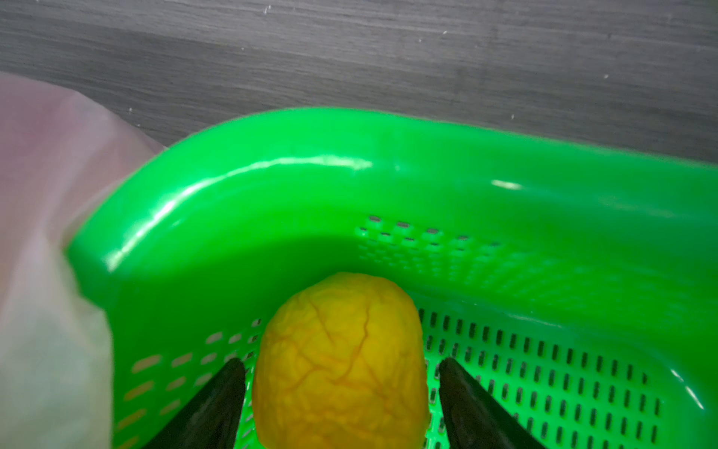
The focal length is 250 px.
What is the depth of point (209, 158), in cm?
5.3
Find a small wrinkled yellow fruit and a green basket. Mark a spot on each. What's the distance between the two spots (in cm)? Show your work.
Small wrinkled yellow fruit: pixel (340, 391), depth ≈ 7.5 cm
Green basket: pixel (547, 247), depth ≈ 5.3 cm
Gap across the image ≈ 6.1 cm
Depth gap = 7.5 - 5.3 = 2.2 cm
Straight-line distance = √(gap across the image² + depth gap²) = √(6.1² + 2.2²) = 6.5 cm
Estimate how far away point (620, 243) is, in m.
0.05
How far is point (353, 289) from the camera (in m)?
0.09
